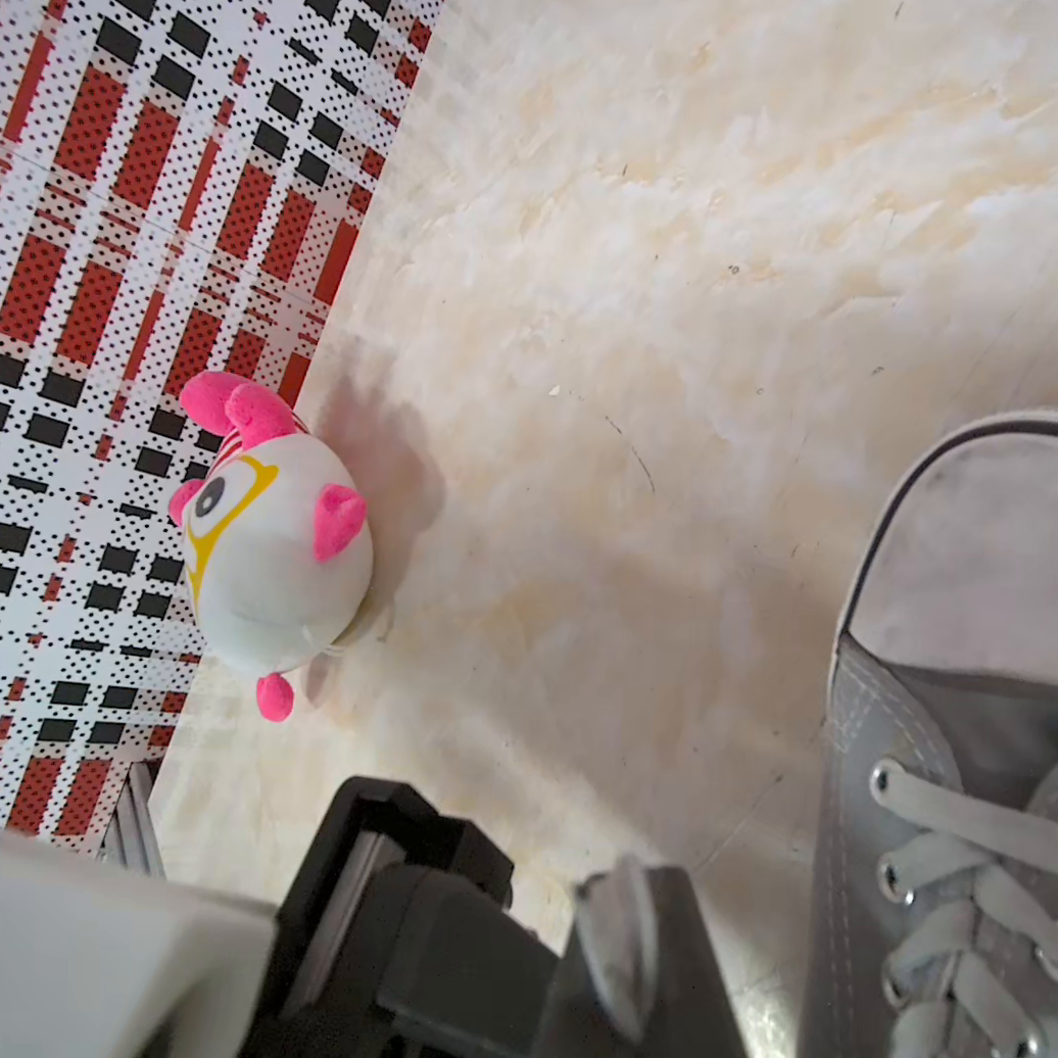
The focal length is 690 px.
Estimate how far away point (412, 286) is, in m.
0.455
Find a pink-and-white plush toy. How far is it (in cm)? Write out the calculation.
Pixel: (272, 517)
Edge pixels: (187, 560), (366, 514)
Span in pixels = √((366 − 187)² + (560 − 514)²) = 185 px
Physical span ≈ 9.4 cm
Depth = focal length × physical span ÷ span in pixels = 690 × 9.4 ÷ 185 = 35.1 cm
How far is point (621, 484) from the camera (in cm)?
27.1
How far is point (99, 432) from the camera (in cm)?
53.4
